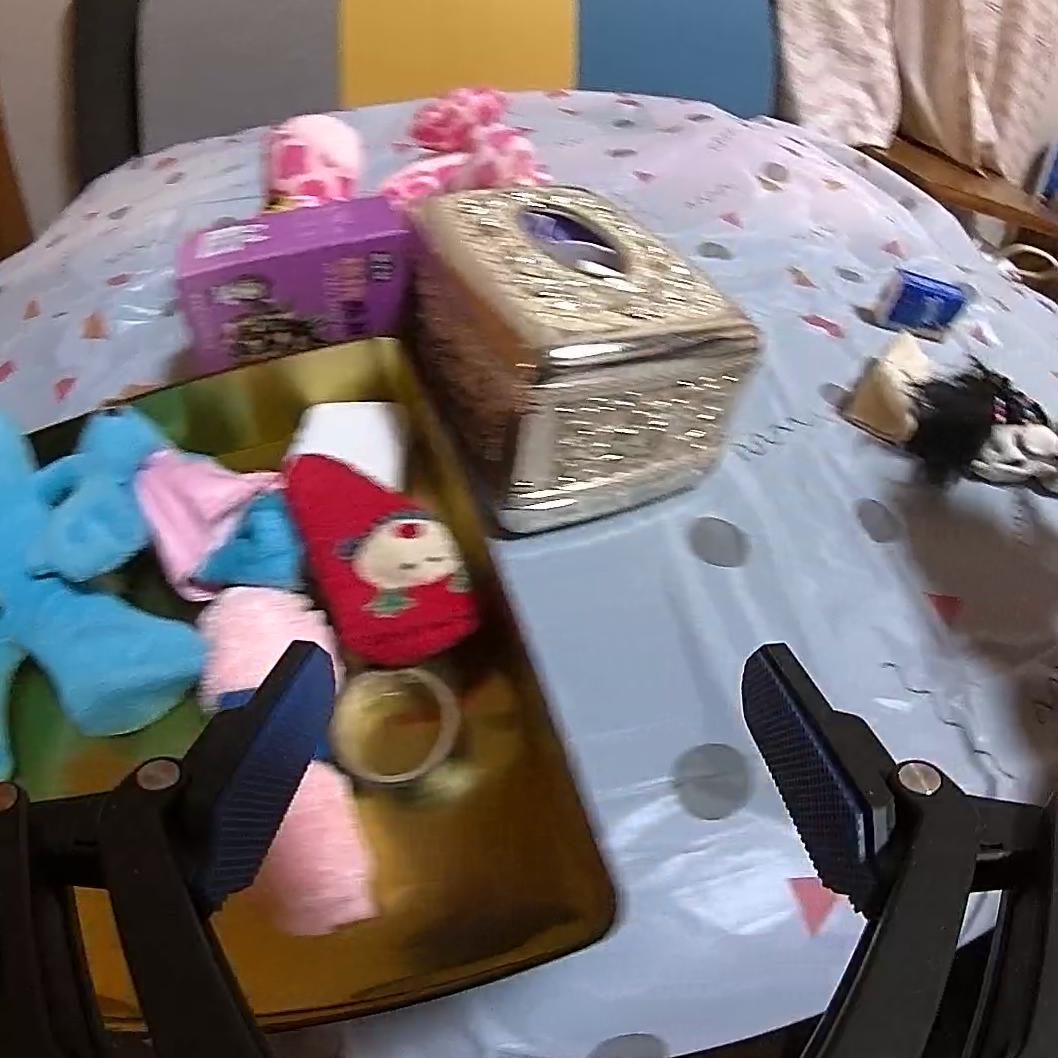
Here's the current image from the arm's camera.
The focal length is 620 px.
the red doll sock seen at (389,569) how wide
54 mm
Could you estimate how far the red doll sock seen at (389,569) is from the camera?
215 mm
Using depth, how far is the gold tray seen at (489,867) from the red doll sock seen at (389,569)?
112 mm
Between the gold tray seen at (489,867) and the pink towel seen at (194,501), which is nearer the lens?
The gold tray
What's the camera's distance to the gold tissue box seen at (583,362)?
218 mm
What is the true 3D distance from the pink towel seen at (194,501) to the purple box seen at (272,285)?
114 mm
